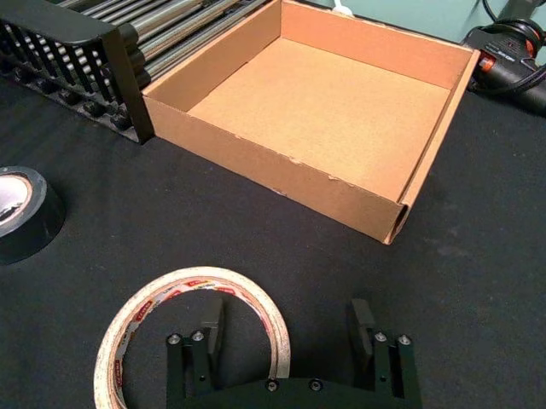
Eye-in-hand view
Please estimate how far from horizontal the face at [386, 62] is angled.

85 deg

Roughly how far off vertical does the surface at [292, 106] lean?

90 deg

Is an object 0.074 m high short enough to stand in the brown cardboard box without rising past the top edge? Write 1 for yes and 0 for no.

0

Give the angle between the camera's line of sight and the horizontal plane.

52 deg

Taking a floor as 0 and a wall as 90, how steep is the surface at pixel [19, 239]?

87 deg

